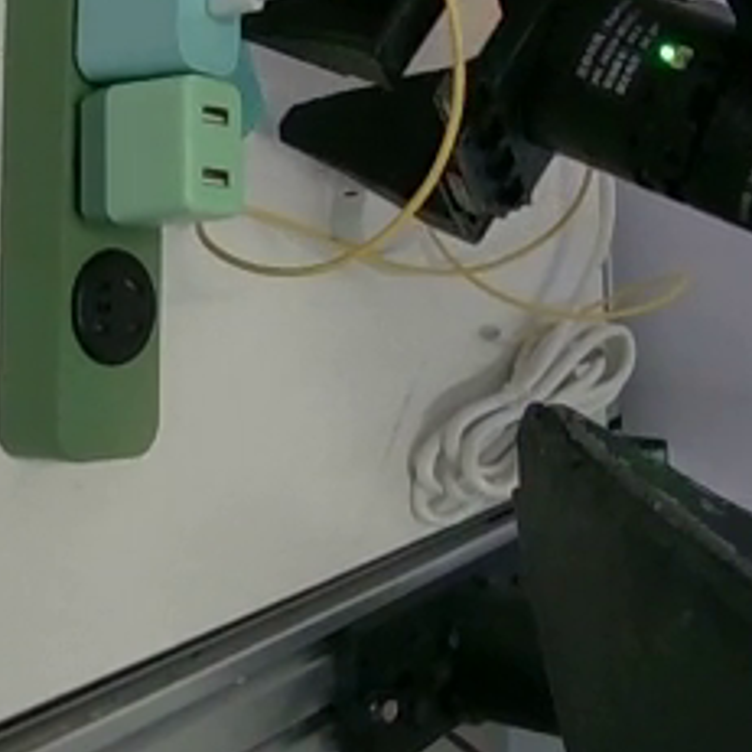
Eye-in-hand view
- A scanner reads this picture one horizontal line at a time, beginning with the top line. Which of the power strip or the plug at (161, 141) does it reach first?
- The plug.
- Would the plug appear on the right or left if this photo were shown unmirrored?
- Left.
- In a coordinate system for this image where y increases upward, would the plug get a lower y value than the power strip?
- No.
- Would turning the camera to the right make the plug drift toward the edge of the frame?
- Yes.
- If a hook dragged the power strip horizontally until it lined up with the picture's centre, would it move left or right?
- Right.
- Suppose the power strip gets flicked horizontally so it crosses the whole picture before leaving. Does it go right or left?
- Right.
